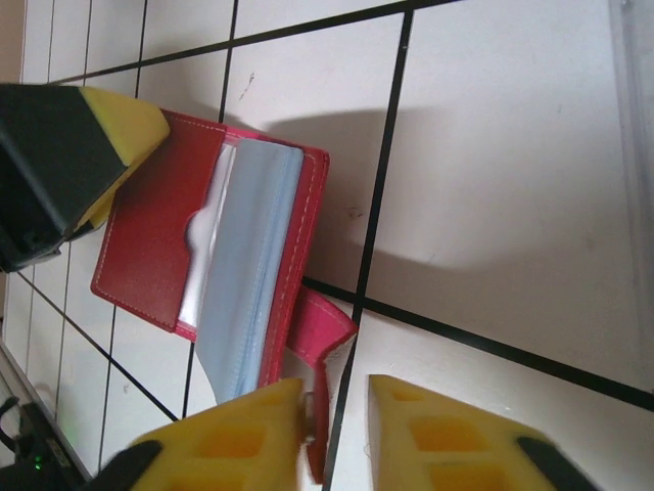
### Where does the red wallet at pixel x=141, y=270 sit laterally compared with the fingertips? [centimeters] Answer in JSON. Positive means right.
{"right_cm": -8.8}

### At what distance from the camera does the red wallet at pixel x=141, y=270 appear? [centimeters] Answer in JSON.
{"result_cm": 18.7}

